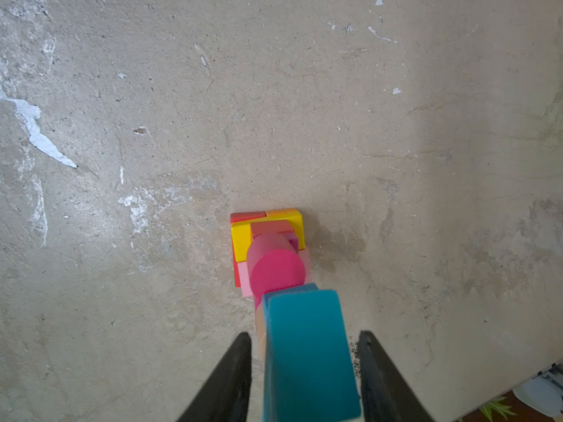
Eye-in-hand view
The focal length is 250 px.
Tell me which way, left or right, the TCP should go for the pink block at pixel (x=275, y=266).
left
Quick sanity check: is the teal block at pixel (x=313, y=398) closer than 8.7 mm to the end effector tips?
No
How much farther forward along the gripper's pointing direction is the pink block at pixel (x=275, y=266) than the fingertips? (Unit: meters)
0.042
